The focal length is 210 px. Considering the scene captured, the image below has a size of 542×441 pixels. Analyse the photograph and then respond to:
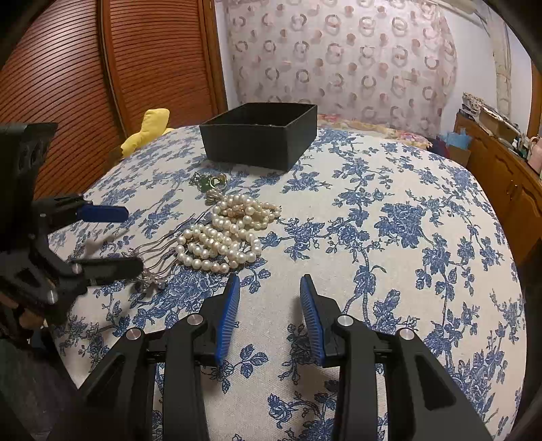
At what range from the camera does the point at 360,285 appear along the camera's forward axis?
0.435 feet

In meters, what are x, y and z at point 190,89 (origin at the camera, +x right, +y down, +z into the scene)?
(-0.476, -0.841, 0.990)

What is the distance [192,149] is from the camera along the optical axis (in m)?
0.331

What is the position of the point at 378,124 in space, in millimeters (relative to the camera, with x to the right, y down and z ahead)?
(1079, -1038, 1691)

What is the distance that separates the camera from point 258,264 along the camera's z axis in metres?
0.155

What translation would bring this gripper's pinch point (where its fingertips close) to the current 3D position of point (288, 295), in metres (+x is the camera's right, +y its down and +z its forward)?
(0.012, 0.008, 0.005)

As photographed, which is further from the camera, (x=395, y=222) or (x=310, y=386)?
(x=395, y=222)

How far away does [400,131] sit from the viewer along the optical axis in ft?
3.585

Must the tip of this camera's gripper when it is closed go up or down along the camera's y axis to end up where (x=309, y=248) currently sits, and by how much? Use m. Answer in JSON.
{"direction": "up", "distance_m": 0.021}

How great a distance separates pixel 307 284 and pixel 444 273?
0.126 m

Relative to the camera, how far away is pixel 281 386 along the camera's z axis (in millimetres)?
93

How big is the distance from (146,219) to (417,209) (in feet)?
0.969

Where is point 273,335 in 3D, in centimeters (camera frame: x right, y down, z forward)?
(0.2, 6.5, 11.6)

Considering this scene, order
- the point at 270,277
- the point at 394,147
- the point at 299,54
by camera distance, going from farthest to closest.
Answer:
1. the point at 299,54
2. the point at 394,147
3. the point at 270,277

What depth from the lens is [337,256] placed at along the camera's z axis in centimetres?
15.2

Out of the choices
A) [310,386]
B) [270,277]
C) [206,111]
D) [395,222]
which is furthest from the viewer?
[206,111]

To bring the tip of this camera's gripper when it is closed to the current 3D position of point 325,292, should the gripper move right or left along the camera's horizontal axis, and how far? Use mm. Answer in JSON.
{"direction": "right", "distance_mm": 36}

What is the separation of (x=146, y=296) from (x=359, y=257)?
17.0 centimetres

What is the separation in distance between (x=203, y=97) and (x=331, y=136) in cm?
118.9

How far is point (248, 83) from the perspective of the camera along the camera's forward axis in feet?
6.195

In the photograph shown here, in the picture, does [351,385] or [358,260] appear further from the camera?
[358,260]

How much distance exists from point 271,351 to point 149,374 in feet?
0.245

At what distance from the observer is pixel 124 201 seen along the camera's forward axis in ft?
0.795

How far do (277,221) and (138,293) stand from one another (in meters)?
0.137

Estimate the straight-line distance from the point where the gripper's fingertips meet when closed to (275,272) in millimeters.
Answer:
20

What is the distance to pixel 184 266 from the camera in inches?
6.25

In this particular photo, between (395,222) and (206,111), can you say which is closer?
(395,222)
